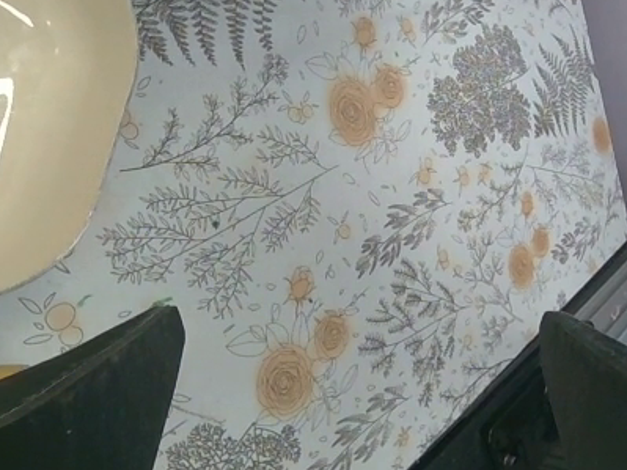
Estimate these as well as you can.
Seen from the camera, the point at (200,319) lies at a depth of 12 inches.
Straight-line distance, the point at (200,319) to the point at (404,341): 6 inches.
The z-distance from the camera to the point at (52,5) is 10 inches.
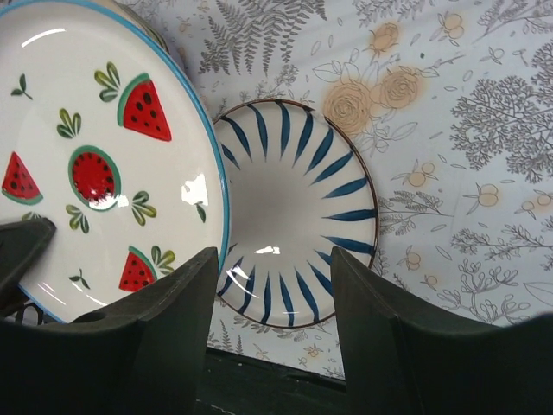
Seen from the camera, the point at (525,110) lies at a depth of 8 inches.
Straight-line distance, the point at (525,110) to the point at (331,193): 5 inches.
The z-distance from the camera to the point at (458,276) is 10 inches.
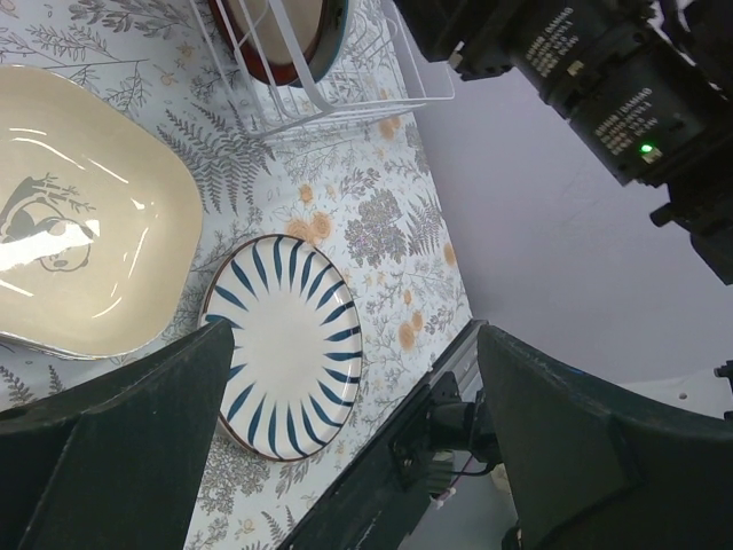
Seen from the camera, the point at (648,352) lies at a depth of 28 inches.
Straight-line distance, the point at (648,352) to the point at (418,260): 16 inches.
The z-distance from the camera to the point at (418,260) is 26 inches.
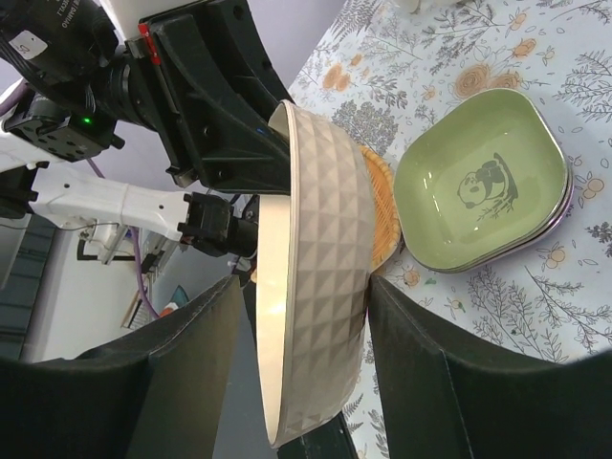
Seen from the camera, the point at (447,282) lies at a depth of 14 inches.
Straight-line distance, the point at (313,433) to the point at (138,375): 17 inches.
The z-distance from the camera to the point at (333,394) is 6 inches.
